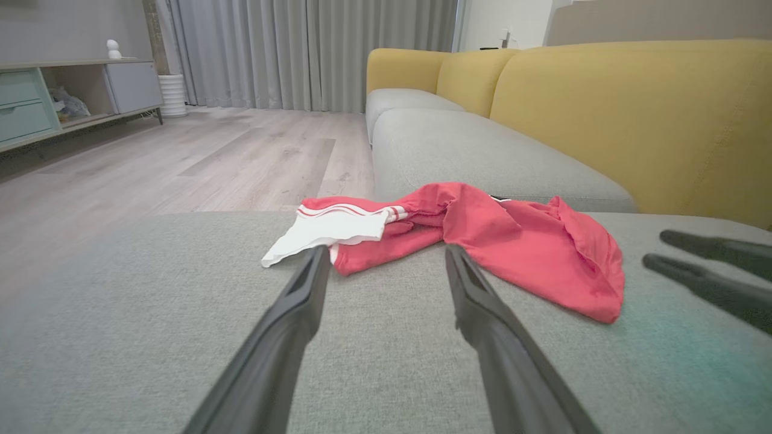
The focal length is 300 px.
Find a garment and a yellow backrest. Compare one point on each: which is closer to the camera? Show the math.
Garment: pixel (537, 243), depth: about 33.7 cm
Yellow backrest: pixel (652, 109), depth: about 66.8 cm
Compare the depths: 33.7 < 66.8
Answer: garment
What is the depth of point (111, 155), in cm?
165.0
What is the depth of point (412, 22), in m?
3.055
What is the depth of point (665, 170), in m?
0.636
